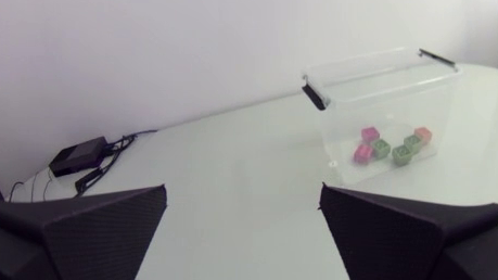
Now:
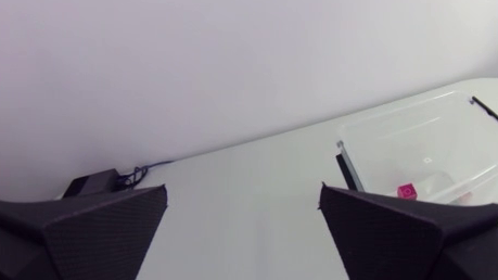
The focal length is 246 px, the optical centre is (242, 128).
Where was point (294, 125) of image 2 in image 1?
[269, 96]
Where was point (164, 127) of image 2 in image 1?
[153, 94]
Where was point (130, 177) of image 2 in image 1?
[117, 144]
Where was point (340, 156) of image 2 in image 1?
[306, 87]
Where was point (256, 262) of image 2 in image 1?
[235, 192]
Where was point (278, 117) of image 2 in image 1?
[255, 88]
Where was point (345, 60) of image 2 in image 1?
[314, 39]
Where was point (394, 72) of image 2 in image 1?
[358, 52]
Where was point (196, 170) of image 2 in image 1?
[180, 134]
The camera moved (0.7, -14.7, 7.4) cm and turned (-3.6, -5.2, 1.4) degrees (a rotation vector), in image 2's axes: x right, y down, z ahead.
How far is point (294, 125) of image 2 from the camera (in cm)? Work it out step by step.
Same point in image 1: (269, 96)
Lens distortion: small
Corrected for the turn = (269, 96) rotated by (3.6, 5.2, -1.4) degrees = (291, 79)
Disparity in y = 79 - 125 = -46 px
Pixels from centre = 79 - 128 = -49 px
Depth = (focal length * move down - pixels from centre * move ahead) / disparity = (246 * (-14.7) - (-49) * 7.4) / (-46) = (-3616.2 - (-362.6)) / (-46) = -3253.6 / (-46) = 70.7 cm
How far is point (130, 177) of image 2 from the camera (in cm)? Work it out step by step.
Same point in image 1: (117, 144)
Lens distortion: too large to triangulate
Depth by eye ~ 74.2 cm
